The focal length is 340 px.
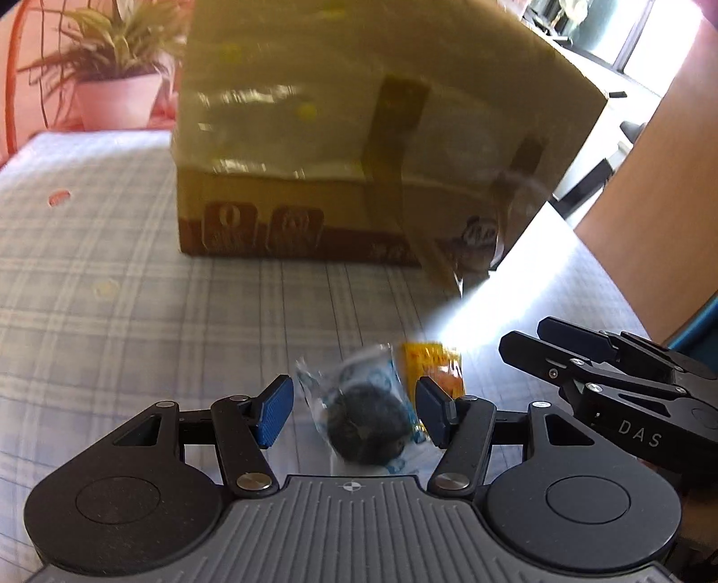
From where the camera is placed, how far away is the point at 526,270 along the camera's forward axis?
35.6 cm

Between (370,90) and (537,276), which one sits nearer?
(370,90)

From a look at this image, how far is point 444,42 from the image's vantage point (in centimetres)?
13.1

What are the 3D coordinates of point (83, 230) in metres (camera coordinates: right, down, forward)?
(-0.221, -0.061, 0.205)

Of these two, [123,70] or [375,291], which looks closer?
[375,291]

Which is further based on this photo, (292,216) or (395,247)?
(395,247)

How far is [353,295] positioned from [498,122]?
0.162 m

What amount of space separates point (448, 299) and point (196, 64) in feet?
0.829

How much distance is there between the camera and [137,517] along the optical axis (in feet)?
0.139

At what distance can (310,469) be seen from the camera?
157 millimetres

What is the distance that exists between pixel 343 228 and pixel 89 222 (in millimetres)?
217

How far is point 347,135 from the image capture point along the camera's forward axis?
17.0 cm

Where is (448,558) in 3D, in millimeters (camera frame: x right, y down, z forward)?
(15, 40, 40)

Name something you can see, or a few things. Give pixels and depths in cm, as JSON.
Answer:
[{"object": "counter", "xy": [134, 292], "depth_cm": 19.2}, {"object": "yellow-orange packet", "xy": [433, 366], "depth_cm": 21.4}, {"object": "dark round snack", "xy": [366, 424], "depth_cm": 14.0}, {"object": "taped cardboard box", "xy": [359, 134], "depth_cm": 17.1}, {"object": "potted plant", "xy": [112, 76], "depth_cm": 29.1}]

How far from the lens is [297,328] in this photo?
216mm

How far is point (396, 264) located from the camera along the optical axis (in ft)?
0.914

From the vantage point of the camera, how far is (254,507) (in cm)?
5.2

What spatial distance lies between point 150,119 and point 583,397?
0.577 metres
